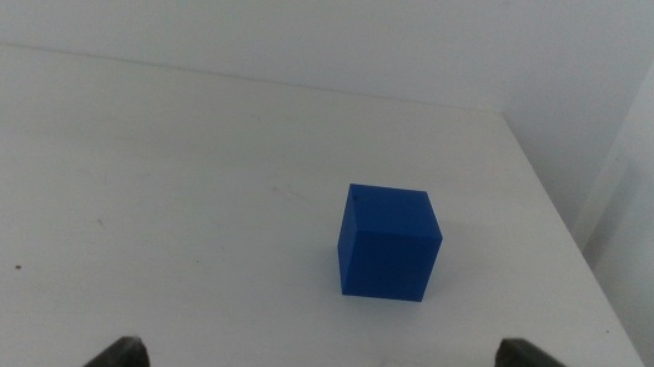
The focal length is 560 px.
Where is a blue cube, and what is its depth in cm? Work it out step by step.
Pixel: (390, 241)
Edge pixels: (384, 297), (395, 188)
Size in pixels = sqrt((395 - 384)**2 + (297 - 188)**2) = 110 px
Real size ~ 7.0 cm
Depth = focal length * real size / size in pixels = 560 * 7.0 / 110 = 35.6 cm
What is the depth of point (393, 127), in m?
0.57
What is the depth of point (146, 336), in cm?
31.1
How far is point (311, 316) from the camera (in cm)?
34.0
